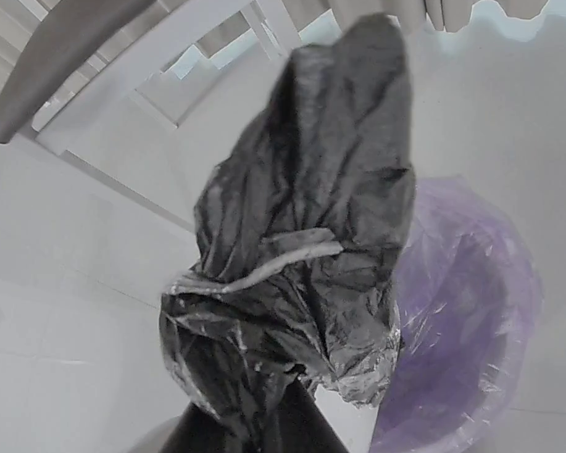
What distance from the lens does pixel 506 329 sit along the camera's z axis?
0.21m

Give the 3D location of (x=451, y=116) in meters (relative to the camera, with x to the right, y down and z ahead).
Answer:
(0.308, -0.189, 0.524)

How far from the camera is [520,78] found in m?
0.49

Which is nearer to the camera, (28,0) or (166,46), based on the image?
(166,46)

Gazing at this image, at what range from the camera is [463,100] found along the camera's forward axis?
0.52 meters

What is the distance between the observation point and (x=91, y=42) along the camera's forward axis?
23.5cm

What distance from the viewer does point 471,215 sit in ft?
0.81

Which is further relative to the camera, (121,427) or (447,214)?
(121,427)

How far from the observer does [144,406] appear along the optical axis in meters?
0.56

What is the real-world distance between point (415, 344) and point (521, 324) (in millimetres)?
116

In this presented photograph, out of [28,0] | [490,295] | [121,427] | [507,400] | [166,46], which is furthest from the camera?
[121,427]

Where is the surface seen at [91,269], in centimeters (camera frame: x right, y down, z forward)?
(-50.8, 12.5, 76.1)

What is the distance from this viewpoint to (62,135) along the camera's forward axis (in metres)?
0.32

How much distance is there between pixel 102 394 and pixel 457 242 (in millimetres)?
743

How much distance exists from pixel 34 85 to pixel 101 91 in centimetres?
7.4

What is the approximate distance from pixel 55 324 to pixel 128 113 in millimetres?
714

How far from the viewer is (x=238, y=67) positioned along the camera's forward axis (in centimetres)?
80.8

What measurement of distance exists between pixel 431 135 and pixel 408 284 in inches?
13.66

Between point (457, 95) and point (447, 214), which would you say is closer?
point (447, 214)

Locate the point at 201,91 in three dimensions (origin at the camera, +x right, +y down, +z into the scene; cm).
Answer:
(-22.8, -38.2, 83.5)

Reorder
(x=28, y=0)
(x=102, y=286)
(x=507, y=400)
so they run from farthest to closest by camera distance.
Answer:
(x=102, y=286)
(x=28, y=0)
(x=507, y=400)

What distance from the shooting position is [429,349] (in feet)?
0.95

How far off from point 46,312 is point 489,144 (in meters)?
1.15
